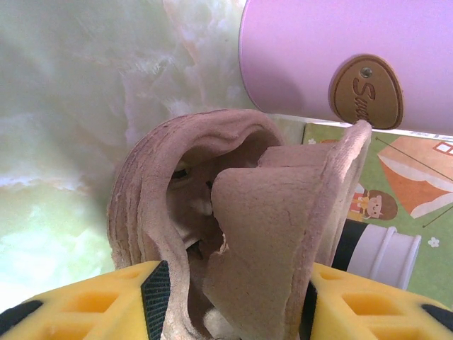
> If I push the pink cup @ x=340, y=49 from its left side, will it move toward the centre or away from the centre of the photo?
away from the centre
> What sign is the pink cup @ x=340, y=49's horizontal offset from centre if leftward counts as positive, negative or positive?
negative
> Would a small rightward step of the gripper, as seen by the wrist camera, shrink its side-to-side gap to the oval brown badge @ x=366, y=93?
yes
